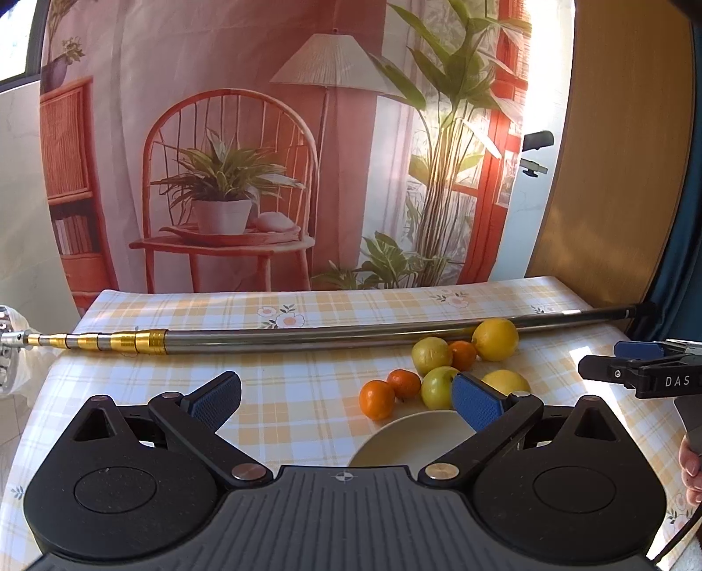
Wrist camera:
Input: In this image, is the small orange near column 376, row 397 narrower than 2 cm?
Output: No.
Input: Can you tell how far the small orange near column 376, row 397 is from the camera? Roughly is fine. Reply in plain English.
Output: Approximately 30 cm.
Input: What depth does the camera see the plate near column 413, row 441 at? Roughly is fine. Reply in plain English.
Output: Around 27 cm.
